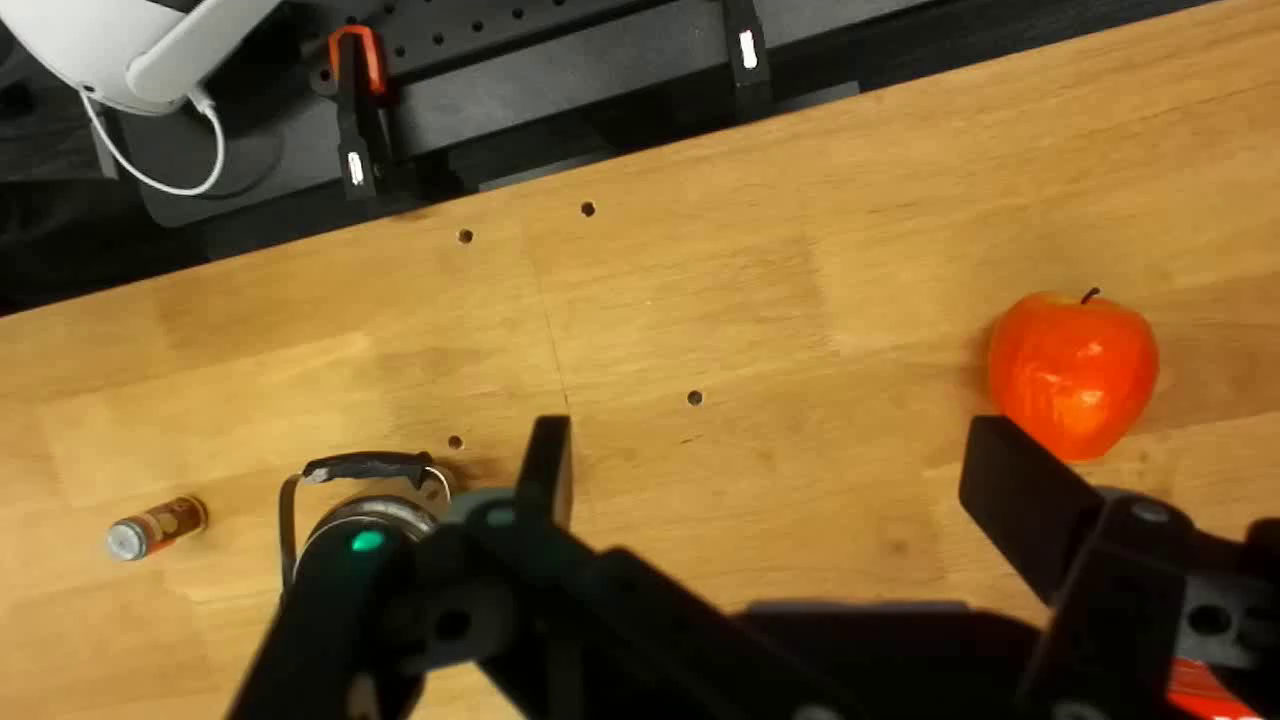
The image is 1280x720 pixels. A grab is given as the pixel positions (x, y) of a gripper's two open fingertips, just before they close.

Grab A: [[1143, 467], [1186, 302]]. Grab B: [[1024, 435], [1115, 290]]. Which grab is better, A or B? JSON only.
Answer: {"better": "B", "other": "misses"}

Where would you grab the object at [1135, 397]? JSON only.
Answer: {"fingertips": [[1005, 421], [1140, 307]]}

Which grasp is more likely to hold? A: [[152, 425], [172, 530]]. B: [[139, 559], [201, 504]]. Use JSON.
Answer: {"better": "B", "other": "finger_hits_object"}

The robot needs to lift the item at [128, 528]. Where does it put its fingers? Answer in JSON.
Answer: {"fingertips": [[150, 492], [180, 557]]}

